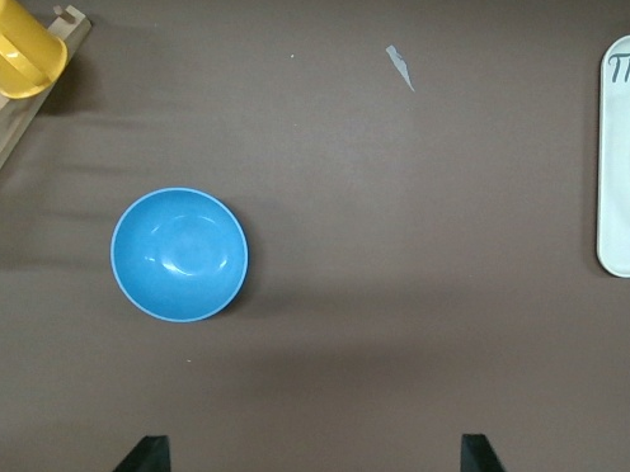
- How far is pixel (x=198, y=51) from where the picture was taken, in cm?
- Roughly 53.7cm from the viewpoint.
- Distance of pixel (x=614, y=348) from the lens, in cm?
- That's 54.1cm.
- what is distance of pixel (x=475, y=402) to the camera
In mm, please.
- Estimated at 548mm.
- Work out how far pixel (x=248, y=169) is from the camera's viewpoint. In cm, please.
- About 54.1cm.
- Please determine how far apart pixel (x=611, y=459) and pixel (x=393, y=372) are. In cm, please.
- Best guess: 28.7cm.
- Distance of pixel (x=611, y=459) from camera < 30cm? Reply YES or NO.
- NO
